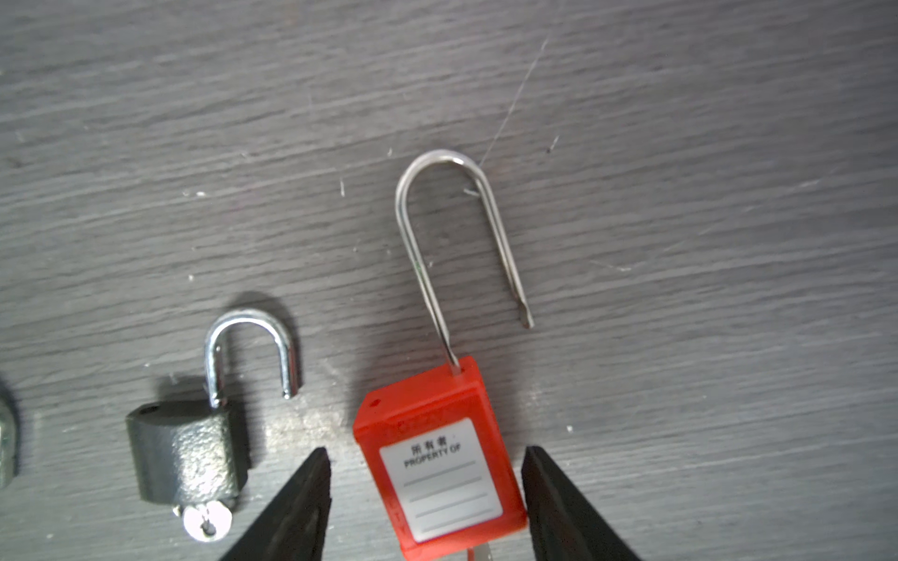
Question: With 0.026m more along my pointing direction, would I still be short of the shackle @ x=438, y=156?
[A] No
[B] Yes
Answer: B

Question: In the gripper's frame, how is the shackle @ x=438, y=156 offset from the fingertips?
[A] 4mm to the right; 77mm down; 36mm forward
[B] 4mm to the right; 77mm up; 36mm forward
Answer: B

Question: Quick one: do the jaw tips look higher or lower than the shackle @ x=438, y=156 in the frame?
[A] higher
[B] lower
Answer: B

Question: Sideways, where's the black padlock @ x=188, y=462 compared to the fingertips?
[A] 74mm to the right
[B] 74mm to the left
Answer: B

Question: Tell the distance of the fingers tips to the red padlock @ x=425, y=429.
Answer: 14mm

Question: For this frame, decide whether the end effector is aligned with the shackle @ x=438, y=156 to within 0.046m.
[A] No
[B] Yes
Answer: A

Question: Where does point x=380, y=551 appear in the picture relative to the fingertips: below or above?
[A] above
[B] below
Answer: B

